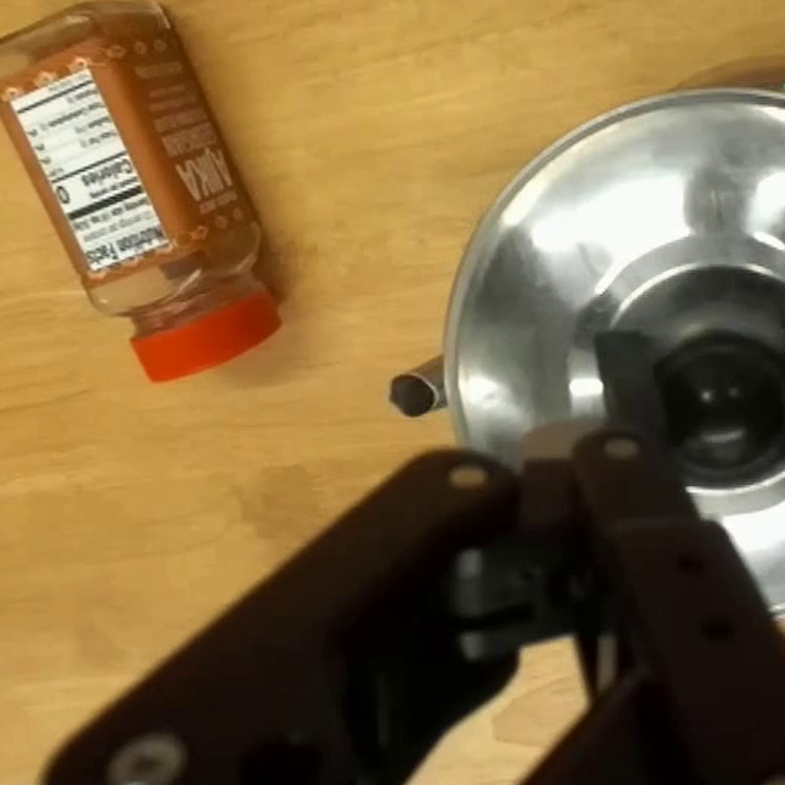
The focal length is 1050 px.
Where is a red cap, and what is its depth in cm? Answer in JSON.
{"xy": [175, 352], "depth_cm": 30.7}
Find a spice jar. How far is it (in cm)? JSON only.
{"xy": [92, 80], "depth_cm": 28.7}
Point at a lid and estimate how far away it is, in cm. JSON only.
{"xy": [734, 212], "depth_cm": 17.5}
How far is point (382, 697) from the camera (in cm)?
9.9
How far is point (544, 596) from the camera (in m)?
0.12
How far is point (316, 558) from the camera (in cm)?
10.4
